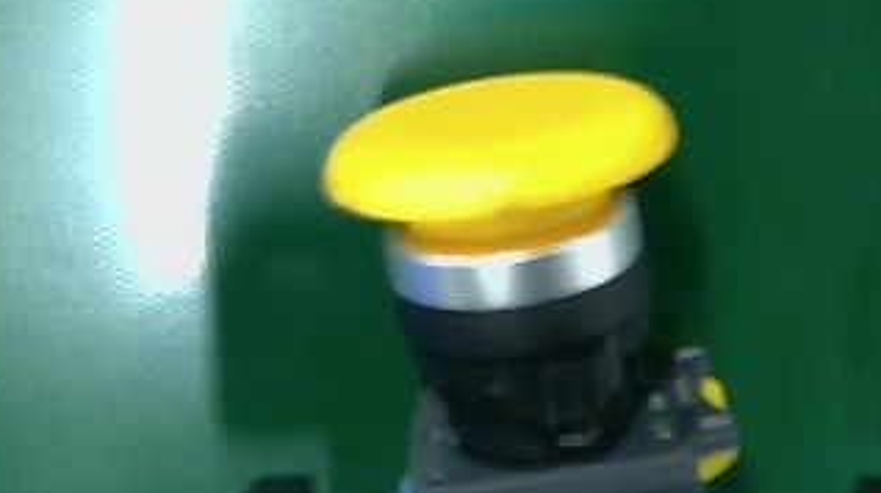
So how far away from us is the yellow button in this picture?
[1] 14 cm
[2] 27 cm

1

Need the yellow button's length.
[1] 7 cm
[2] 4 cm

2

